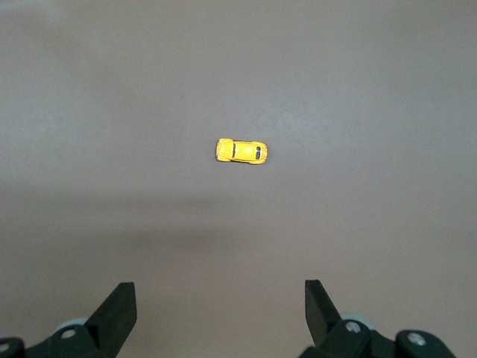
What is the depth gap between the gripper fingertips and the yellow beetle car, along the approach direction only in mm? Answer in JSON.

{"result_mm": 431}

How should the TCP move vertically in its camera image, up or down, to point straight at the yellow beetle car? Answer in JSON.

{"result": "up"}

